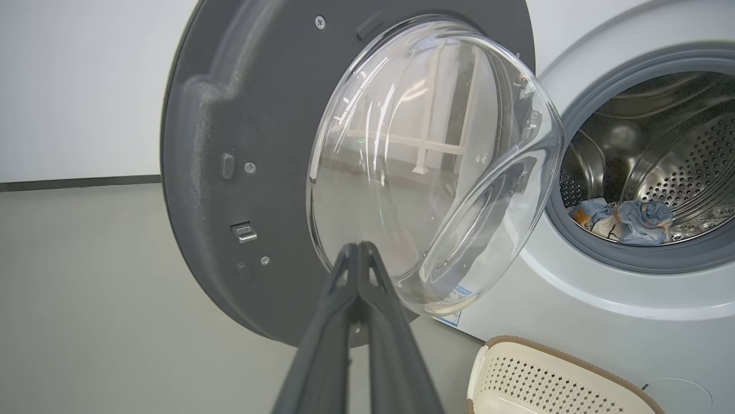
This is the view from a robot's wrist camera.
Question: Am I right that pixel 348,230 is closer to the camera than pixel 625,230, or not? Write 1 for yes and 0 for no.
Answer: 1

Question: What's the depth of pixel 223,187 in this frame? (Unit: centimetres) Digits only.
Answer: 17.0

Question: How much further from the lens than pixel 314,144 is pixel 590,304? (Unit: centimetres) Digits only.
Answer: 27.4

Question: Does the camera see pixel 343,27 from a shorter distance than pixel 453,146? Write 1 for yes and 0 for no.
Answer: 1

